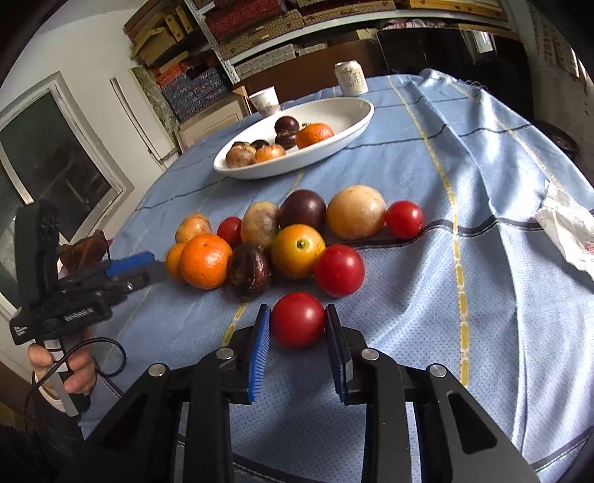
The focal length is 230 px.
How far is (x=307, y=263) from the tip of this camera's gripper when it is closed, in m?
0.03

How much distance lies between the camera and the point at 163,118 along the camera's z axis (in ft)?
4.28

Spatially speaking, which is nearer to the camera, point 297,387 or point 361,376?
point 361,376

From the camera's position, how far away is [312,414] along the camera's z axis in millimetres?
96

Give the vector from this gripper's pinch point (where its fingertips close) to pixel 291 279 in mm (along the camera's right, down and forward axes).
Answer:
(-6, -18, 35)

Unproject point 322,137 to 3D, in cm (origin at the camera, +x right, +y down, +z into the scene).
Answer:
(2.7, -13.0, 23.2)

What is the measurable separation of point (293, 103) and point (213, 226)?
0.51 m

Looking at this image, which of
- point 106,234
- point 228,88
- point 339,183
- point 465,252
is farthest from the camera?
point 228,88

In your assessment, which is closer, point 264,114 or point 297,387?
point 297,387

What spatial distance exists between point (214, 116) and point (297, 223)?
151.9 cm

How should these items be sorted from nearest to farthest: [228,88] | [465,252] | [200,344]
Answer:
1. [465,252]
2. [200,344]
3. [228,88]

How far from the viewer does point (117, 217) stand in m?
1.09

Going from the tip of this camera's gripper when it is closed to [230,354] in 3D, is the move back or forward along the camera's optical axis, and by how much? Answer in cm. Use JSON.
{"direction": "back", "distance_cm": 5.2}

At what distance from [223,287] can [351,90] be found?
0.51 m

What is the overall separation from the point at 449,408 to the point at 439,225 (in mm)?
122

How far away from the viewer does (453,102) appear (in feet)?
0.88

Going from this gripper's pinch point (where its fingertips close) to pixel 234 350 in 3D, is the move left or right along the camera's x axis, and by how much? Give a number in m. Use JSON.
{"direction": "left", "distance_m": 0.026}

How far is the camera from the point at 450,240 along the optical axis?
132mm

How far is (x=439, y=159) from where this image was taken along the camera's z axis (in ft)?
0.63

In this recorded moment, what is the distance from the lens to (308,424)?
9.3 cm

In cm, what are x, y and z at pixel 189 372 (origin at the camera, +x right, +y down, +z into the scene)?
(-4.0, 4.4, 6.9)

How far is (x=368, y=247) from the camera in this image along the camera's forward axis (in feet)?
0.53

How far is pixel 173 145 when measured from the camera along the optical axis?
56.76 inches

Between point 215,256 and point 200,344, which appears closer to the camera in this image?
point 200,344

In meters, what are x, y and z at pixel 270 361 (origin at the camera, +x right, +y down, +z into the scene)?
(-0.017, 0.065, 0.126)

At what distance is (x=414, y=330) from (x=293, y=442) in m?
0.09

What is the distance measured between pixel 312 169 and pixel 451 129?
18.2 cm
